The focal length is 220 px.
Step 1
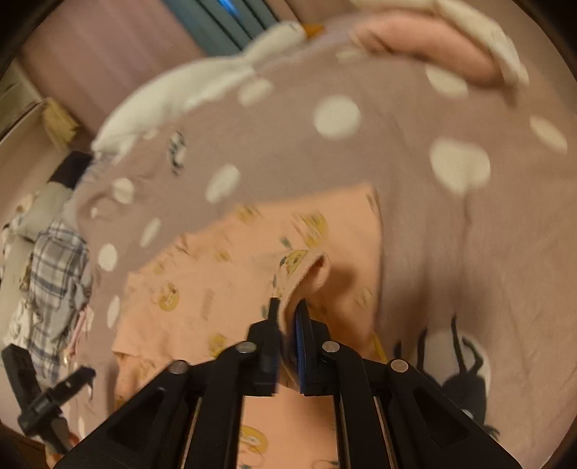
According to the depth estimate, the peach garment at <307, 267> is 10.9cm from the camera.
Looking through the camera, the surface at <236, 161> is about 33.7cm away.
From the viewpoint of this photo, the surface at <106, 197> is 44.1cm away.
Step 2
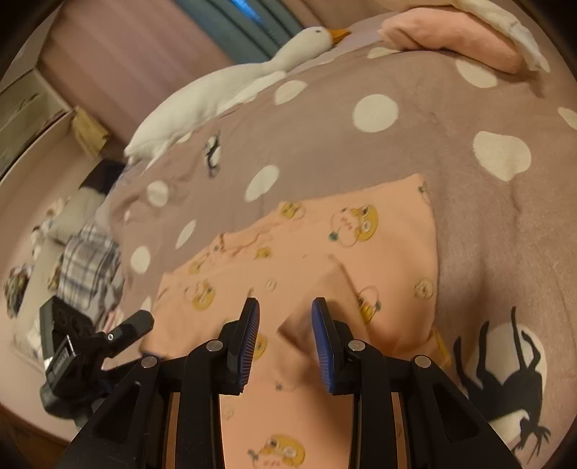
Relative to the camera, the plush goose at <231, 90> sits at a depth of 48.8cm.
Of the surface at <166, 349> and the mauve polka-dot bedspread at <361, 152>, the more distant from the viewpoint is the mauve polka-dot bedspread at <361, 152>.
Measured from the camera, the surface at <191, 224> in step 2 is 41.8cm away.
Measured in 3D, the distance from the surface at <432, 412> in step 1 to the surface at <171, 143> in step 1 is 55.2cm.
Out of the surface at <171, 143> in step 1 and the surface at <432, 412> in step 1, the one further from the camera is the surface at <171, 143> in step 1.
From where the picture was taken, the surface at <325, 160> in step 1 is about 24.8cm away.
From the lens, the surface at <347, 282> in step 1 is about 15.2cm away.
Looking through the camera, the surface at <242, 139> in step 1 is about 33.3cm away.
